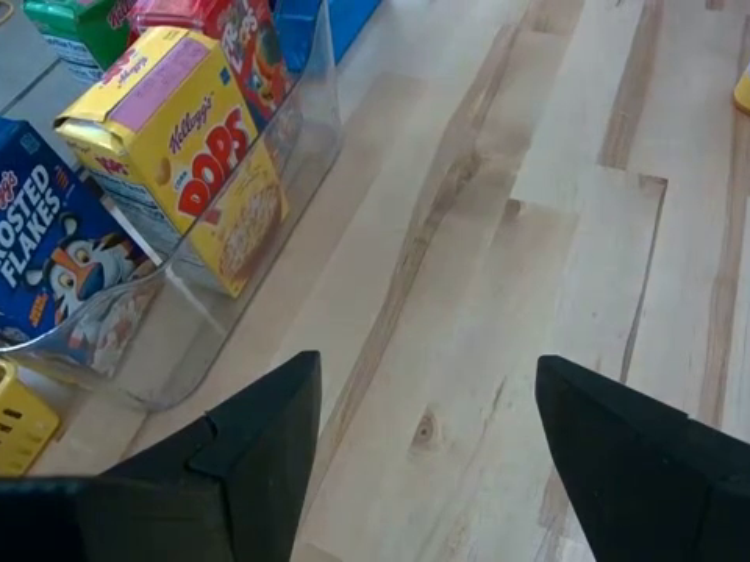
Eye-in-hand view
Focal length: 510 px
Relative to the gripper's fingertips, the more distant of the yellow box seen at (158, 131) and the blue mini box seen at (7, 244) is the blue mini box.
Relative to the yellow bin seen at (2, 437), the yellow box seen at (158, 131) is on the right in the image.
Sliding the blue mini box seen at (7, 244) over to the yellow bin seen at (2, 437) would move it in the image in this vertical direction: down.
